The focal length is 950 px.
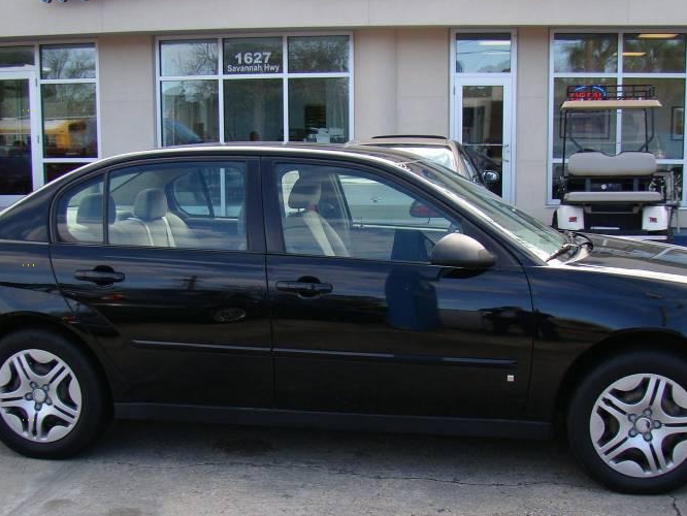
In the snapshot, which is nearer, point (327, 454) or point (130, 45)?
point (327, 454)

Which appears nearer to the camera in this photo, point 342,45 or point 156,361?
point 156,361

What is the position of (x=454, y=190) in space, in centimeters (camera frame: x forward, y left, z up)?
(493, -57, 35)

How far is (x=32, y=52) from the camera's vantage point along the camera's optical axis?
53.2 ft

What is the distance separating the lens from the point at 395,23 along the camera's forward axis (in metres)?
14.3

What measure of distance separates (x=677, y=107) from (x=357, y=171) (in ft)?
38.1

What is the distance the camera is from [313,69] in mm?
15247

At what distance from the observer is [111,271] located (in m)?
4.87

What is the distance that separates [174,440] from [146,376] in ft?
2.19

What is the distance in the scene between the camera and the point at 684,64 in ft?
48.9

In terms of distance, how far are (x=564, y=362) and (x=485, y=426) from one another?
0.50 m

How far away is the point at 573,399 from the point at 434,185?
4.10 feet

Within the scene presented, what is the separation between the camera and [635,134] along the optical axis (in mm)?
14685

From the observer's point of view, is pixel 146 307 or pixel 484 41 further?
pixel 484 41

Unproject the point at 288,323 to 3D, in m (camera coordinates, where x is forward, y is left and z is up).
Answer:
(4.65, 0.27, -0.32)

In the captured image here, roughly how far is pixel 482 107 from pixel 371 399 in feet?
36.0

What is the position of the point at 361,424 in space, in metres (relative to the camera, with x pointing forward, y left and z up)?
(4.68, -0.09, -0.83)

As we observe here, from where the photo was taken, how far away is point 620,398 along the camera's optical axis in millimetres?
4396

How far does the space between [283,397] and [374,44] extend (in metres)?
11.0

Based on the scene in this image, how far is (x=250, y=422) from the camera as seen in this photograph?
190 inches

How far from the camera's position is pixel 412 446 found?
205 inches
